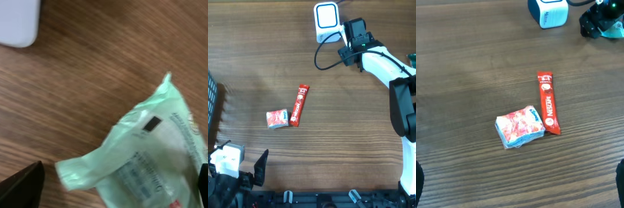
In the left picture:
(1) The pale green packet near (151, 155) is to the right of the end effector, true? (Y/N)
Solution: Y
